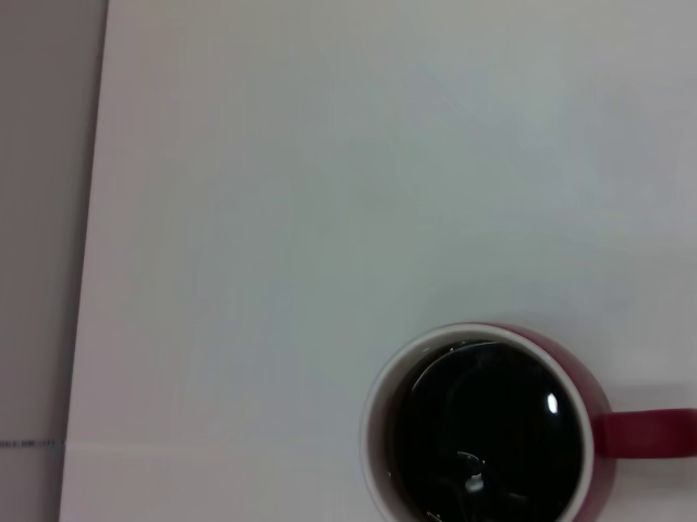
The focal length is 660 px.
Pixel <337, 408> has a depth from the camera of 13.0 inches.
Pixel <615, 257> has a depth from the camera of 11.7 inches.
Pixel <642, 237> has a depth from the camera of 11.6 inches.
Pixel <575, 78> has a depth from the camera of 12.7 inches.
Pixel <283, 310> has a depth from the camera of 13.8 inches.
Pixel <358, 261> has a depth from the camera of 13.5 inches.
